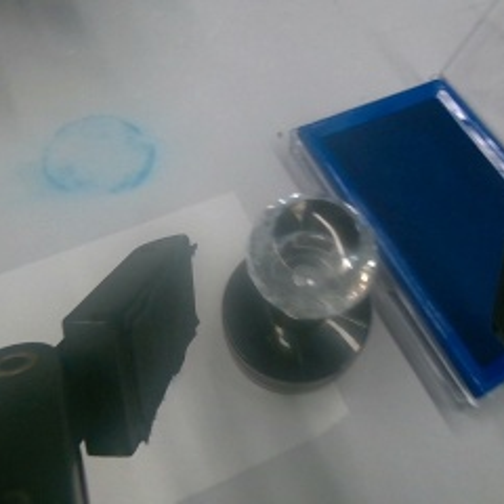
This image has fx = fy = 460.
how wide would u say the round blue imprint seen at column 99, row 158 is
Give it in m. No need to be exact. 0.05 m
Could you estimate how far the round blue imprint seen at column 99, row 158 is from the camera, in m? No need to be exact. 0.20 m
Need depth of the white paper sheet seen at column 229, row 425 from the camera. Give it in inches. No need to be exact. 6 in
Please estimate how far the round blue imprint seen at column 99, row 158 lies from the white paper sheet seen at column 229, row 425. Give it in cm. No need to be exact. 13 cm
